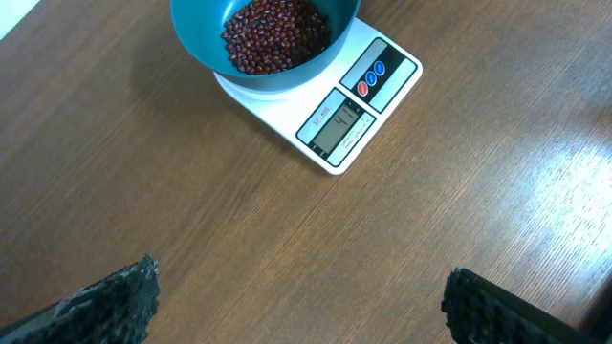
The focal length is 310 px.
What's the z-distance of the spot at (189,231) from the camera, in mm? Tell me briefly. The depth is 335 mm.
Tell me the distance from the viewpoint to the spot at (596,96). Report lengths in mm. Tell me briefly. The depth is 314 mm.
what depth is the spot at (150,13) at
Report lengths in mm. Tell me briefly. Looks like 403 mm.
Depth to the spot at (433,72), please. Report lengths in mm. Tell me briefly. Roughly 339 mm.
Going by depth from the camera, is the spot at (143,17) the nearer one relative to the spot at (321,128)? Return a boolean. false
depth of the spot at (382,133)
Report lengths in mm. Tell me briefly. The spot at (382,133) sits about 332 mm away.
